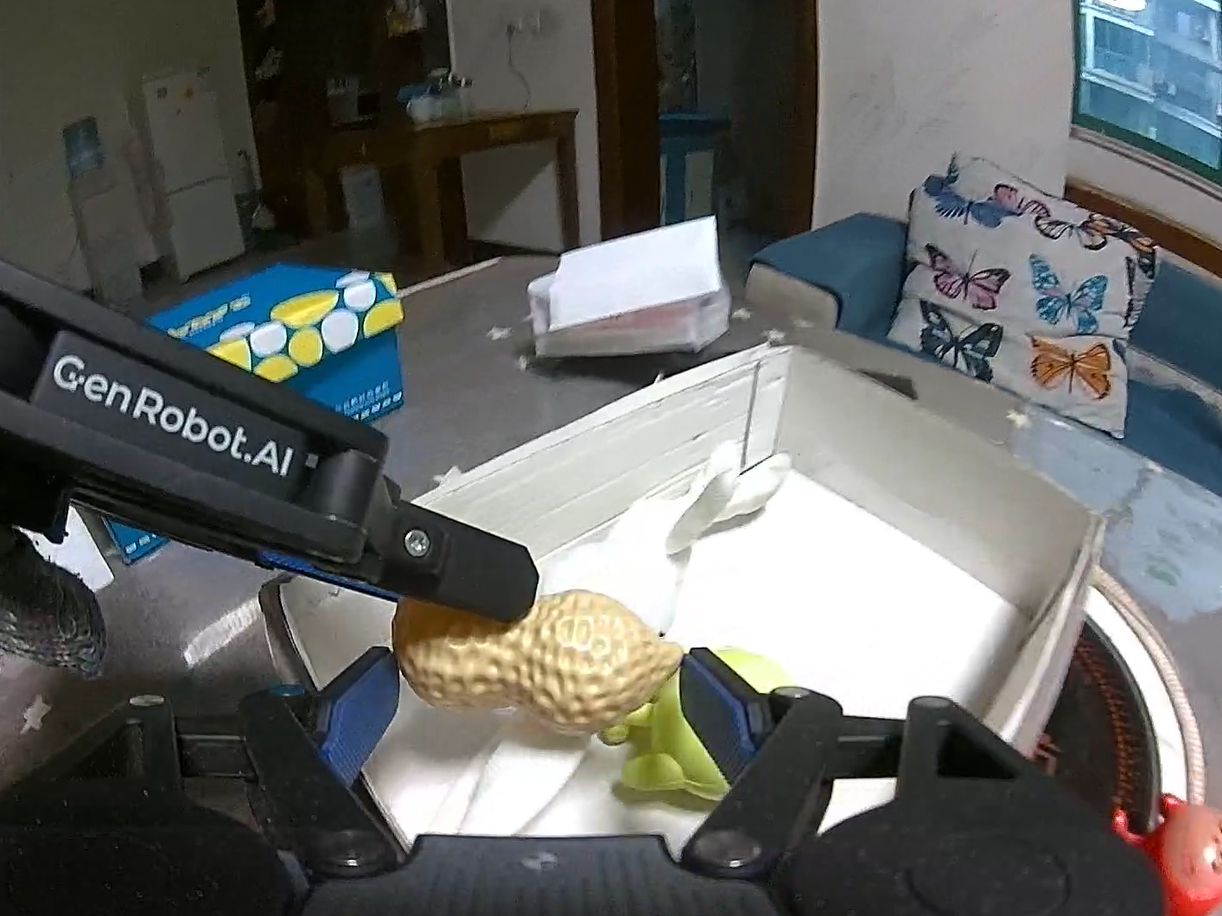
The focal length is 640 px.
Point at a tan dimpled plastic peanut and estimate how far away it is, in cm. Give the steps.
Location: (579, 661)
Endpoints: (535, 603), (541, 722)
Apparent size = √((541 − 535)² + (722 − 603)²) = 119 px
Real size ≈ 2.6 cm
Distance from the camera = focal length × real size ÷ apparent size = 640 × 2.6 ÷ 119 = 14.0 cm
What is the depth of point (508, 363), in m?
0.491
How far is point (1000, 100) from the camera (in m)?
1.174
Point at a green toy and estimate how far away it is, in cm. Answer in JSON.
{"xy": [670, 759], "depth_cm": 18.4}
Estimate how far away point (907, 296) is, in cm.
129.5
